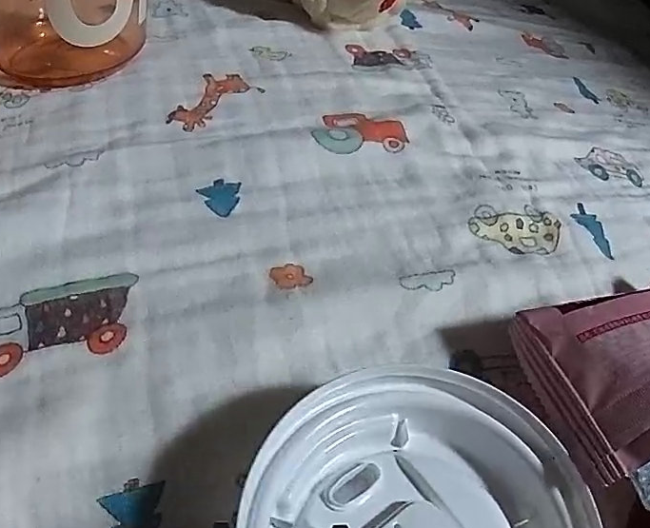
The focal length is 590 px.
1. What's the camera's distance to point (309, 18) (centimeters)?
32.5 cm
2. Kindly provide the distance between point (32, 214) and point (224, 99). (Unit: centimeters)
10.1 cm
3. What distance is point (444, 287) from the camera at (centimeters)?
19.7 cm
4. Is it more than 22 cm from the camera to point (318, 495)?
no
